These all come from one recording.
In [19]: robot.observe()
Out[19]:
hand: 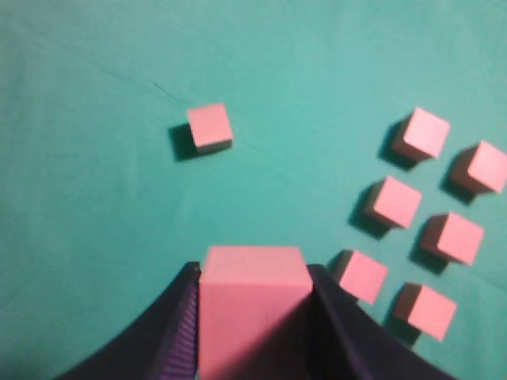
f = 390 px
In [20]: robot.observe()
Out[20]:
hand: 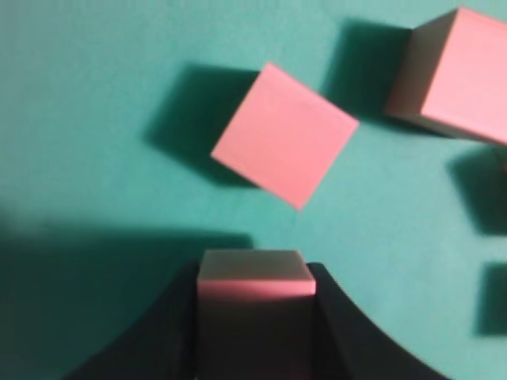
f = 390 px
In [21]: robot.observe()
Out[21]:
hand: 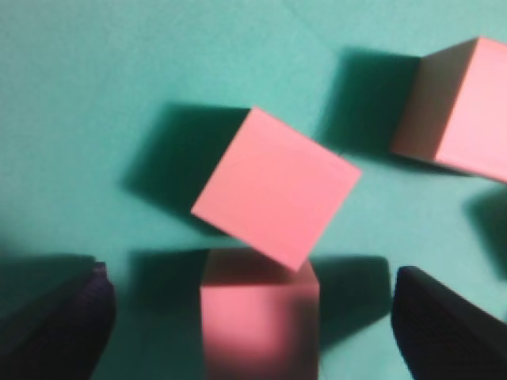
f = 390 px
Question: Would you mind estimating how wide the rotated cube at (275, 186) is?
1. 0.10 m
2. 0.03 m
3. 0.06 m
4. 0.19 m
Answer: 2.

